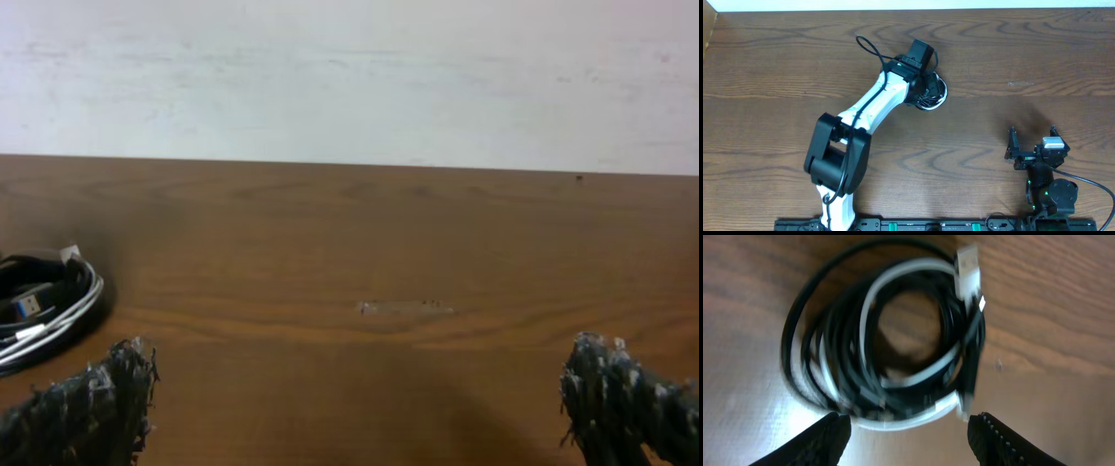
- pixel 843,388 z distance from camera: 12.8 cm
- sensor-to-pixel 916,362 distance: 15.8 cm
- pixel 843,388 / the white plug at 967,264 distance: 10.1 cm
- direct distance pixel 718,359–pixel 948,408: 14.1 cm
